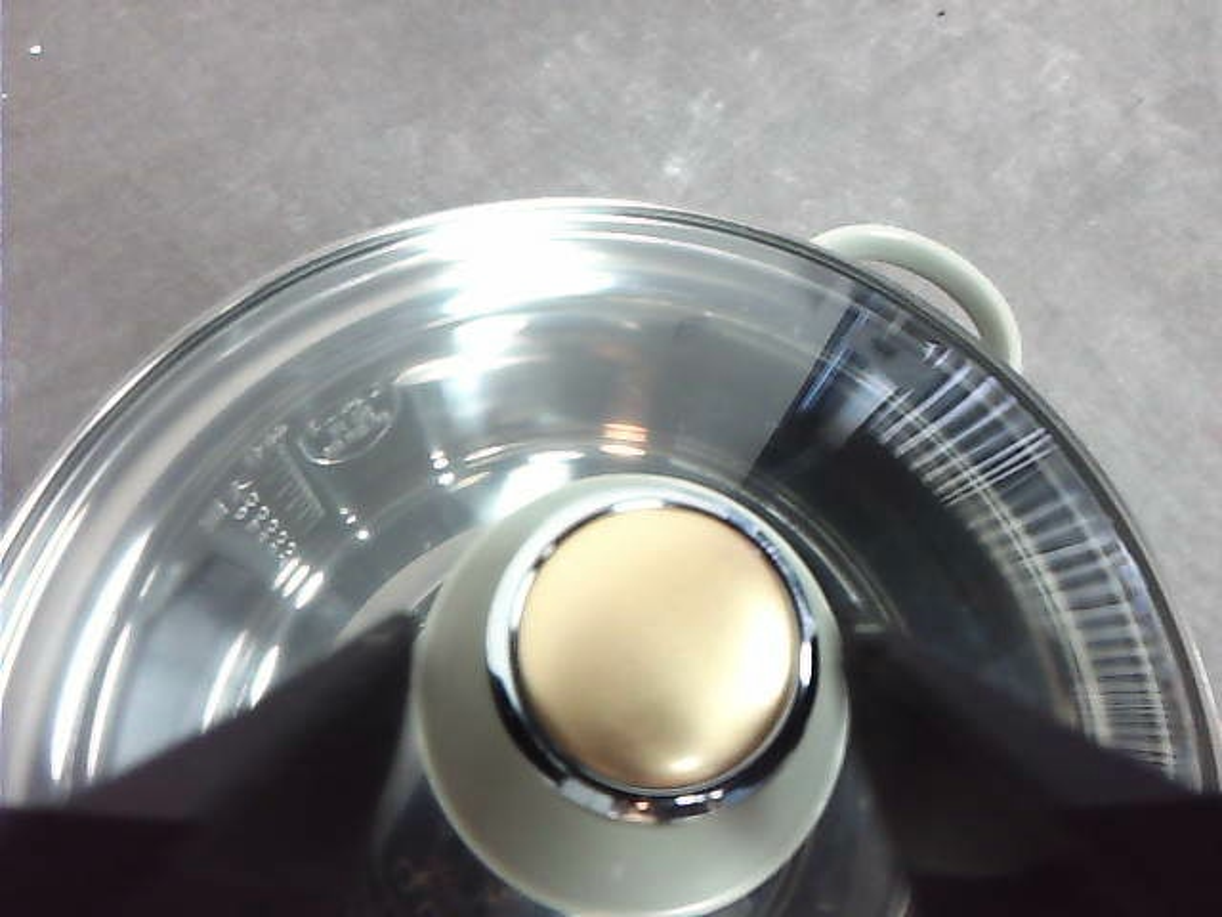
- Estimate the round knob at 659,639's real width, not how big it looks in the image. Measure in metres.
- 0.039 metres
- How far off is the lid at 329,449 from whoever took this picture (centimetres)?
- 21.2 centimetres
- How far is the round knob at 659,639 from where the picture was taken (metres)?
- 0.120 metres
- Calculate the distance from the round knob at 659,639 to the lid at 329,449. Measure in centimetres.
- 12.3 centimetres
